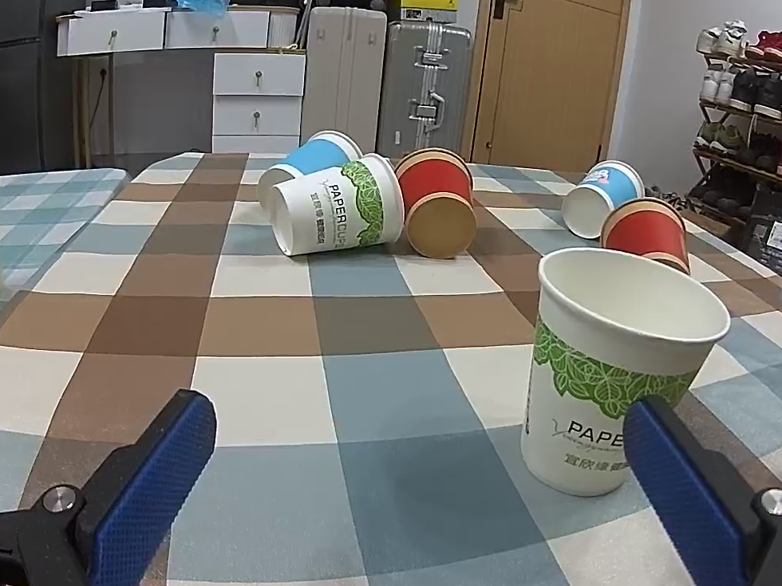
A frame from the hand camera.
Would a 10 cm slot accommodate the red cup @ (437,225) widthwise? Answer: yep
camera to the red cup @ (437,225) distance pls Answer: 42.8 cm
